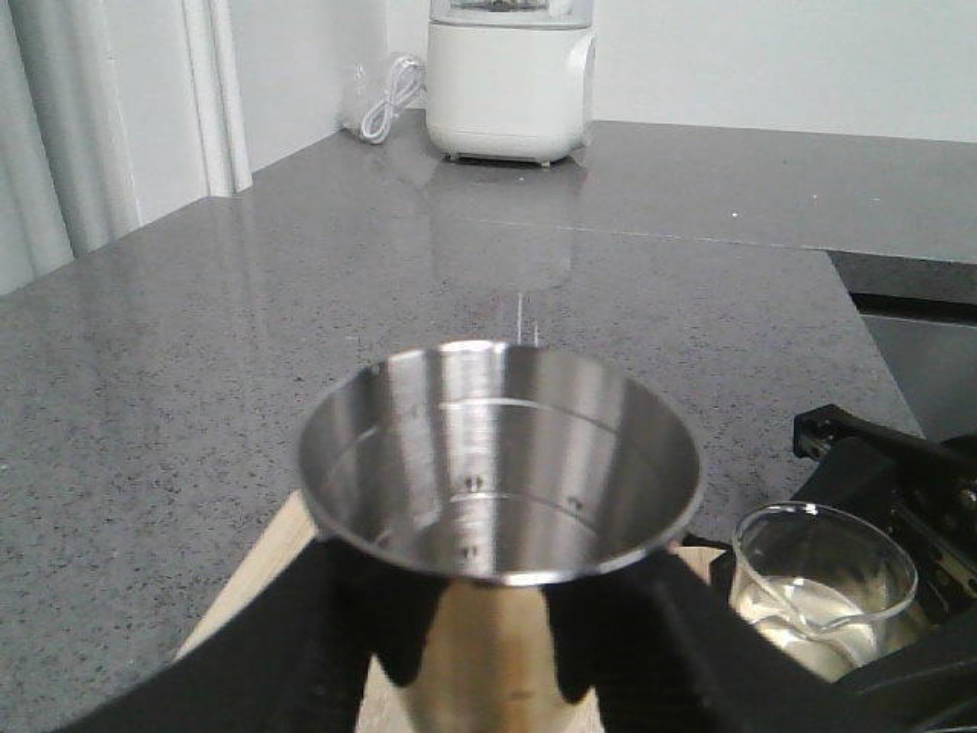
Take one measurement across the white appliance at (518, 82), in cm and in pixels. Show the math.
True size ≈ 20.8 cm
Opposite edges: (426, 82), (591, 82)
Size in pixels = 591 - 426 = 165 px
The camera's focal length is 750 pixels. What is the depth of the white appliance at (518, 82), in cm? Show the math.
Distance from the camera = focal length · true size / size in pixels = 750 · 20.8 / 165 = 94.5 cm
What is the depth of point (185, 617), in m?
0.293
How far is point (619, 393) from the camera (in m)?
0.100
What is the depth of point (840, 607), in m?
0.229
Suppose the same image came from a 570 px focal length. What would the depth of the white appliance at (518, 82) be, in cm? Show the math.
Distance from the camera = focal length · true size / size in pixels = 570 · 20.8 / 165 = 71.9 cm
